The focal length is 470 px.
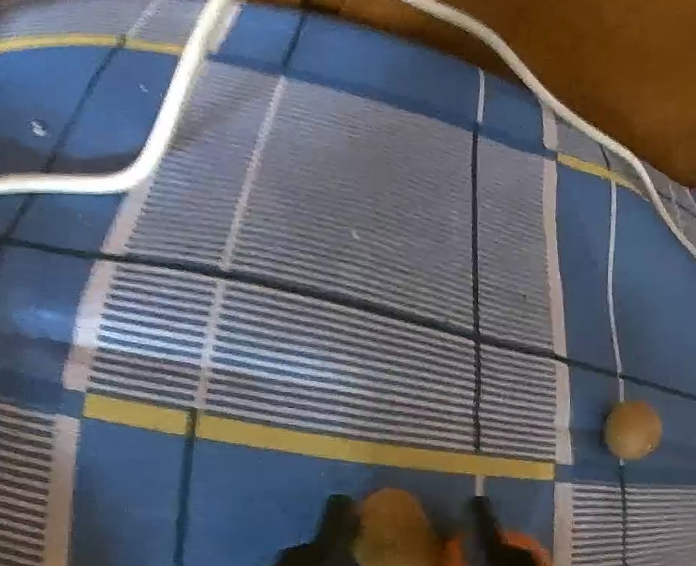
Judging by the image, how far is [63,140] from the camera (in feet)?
0.498

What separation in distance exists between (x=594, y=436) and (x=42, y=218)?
228 millimetres

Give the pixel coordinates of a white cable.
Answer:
(181, 84)

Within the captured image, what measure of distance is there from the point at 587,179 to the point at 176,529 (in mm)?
237

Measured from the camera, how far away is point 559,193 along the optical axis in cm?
21.4

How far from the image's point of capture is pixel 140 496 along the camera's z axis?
0.362 ft

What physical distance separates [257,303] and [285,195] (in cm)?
4.4

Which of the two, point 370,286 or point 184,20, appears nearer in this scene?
point 370,286

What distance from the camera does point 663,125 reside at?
10.53 inches

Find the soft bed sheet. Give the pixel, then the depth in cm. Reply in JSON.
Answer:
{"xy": [332, 282], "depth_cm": 15.8}

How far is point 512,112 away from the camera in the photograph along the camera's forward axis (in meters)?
0.224

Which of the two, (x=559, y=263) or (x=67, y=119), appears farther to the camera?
(x=559, y=263)

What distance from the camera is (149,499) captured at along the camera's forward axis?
111mm

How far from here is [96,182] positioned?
0.145 metres

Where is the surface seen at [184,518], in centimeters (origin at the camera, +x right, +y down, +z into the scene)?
(-4.7, 6.2, 11.1)

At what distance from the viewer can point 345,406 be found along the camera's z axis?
140 mm

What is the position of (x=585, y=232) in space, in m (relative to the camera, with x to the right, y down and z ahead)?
(0.115, -0.029, 0.210)

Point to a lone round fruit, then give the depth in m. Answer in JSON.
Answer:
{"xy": [633, 430], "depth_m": 0.153}

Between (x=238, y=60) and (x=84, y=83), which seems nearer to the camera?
(x=84, y=83)

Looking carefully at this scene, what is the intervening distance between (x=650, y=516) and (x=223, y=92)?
0.264 m

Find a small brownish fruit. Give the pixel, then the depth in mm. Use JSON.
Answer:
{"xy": [390, 541], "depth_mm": 107}
